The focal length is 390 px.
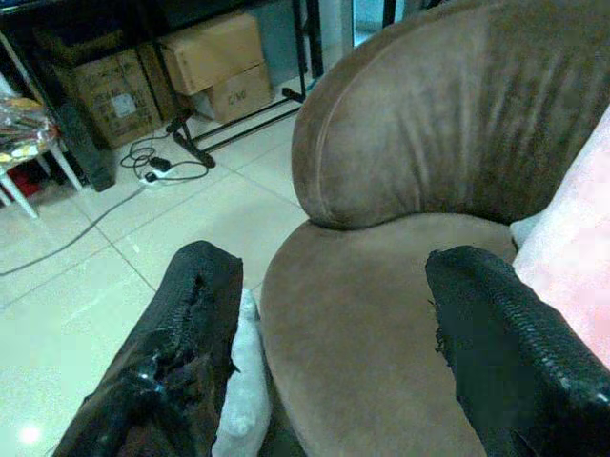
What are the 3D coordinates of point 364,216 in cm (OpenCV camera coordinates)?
(9.9, -1.5, 68.3)

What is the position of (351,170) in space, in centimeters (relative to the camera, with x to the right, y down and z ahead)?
(7.1, -8.9, 63.6)

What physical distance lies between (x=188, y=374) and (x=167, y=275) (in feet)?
0.080

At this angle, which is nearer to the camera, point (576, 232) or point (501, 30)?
point (576, 232)

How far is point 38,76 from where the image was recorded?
1.303m

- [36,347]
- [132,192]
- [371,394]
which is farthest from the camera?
[132,192]

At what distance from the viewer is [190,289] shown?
0.237 feet

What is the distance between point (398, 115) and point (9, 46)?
1.321 metres

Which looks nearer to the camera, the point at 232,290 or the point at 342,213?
the point at 232,290

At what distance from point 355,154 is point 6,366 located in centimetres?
108.8

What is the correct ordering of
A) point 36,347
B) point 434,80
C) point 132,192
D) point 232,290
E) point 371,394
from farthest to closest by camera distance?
point 132,192, point 36,347, point 434,80, point 371,394, point 232,290

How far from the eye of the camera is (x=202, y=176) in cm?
156.5

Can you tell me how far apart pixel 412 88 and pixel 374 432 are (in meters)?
0.497

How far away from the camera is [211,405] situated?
0.223 ft

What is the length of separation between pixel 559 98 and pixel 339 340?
47.1 centimetres

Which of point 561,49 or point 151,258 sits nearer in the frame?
point 561,49

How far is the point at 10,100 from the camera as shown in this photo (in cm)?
137.5

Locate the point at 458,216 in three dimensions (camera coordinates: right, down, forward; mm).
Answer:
(273, -16, 701)

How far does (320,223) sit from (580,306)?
451 mm

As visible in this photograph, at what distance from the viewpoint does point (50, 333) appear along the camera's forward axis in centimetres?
108.5

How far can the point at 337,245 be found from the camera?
2.208 ft

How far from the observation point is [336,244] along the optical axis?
676 mm

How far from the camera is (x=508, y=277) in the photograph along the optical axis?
0.077 meters
